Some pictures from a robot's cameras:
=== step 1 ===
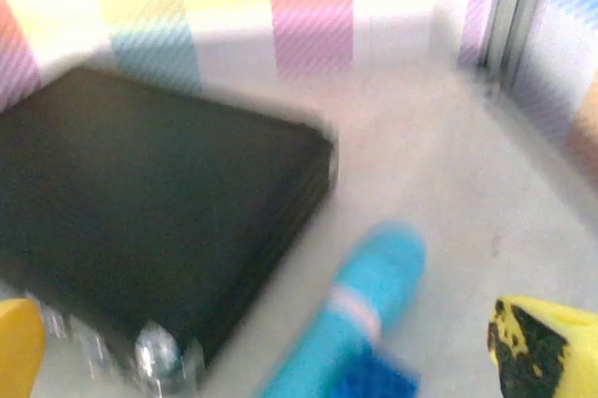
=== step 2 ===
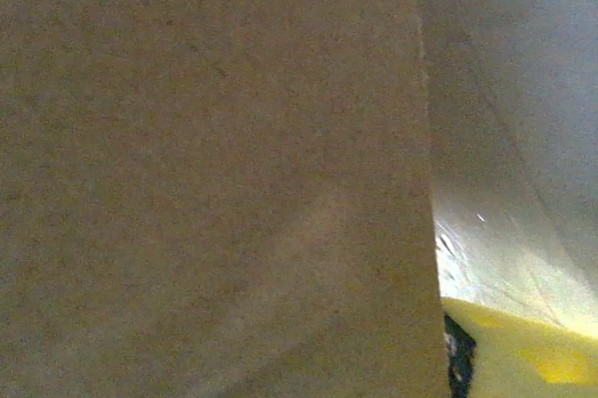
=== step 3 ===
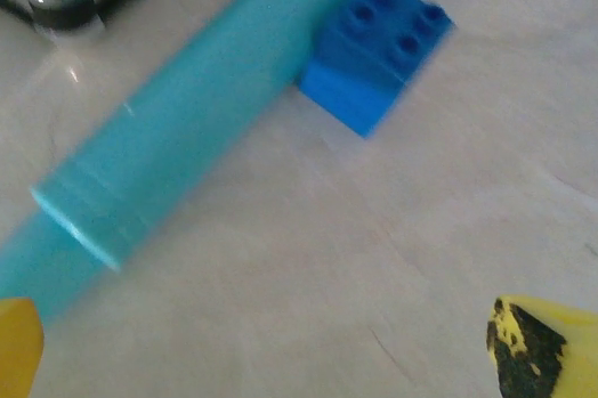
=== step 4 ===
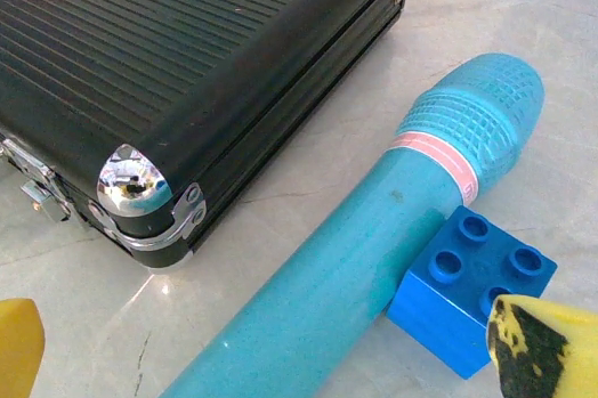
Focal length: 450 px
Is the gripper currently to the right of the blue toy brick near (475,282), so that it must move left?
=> No
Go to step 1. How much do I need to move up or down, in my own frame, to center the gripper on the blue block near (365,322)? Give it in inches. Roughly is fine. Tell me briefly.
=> Move 5 inches down.
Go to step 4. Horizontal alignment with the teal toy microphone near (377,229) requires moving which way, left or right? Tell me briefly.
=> Right, that's it.
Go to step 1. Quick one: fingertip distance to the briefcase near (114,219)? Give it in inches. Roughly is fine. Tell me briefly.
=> It's 8 inches.
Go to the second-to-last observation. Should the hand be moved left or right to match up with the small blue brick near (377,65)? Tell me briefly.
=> Looks like right.
